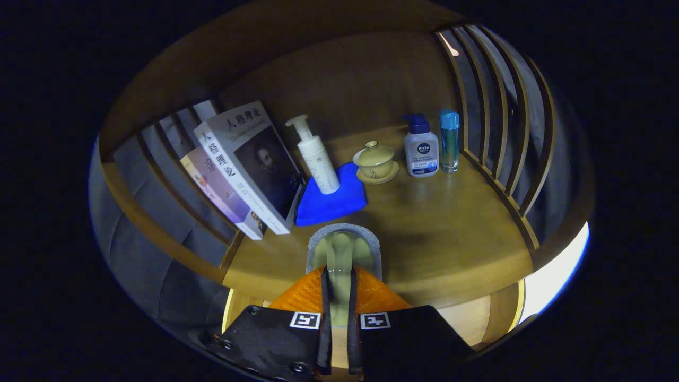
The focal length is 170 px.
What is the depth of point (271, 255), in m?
0.27
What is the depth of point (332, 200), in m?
0.30
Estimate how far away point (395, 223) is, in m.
0.25
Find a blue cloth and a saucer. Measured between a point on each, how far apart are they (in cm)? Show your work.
Blue cloth: pixel (321, 208), depth: about 30.2 cm
Saucer: pixel (368, 181), depth: about 32.6 cm
Difference in the image plane: about 10.4 cm
Depth difference = 32.6 - 30.2 = 2.4 cm
Distance = sqrt(difference in the image plane^2 + depth difference^2) = sqrt(10.4^2 + 2.4^2) = 10.7 cm
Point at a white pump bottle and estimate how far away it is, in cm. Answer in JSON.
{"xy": [314, 154], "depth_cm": 28.2}
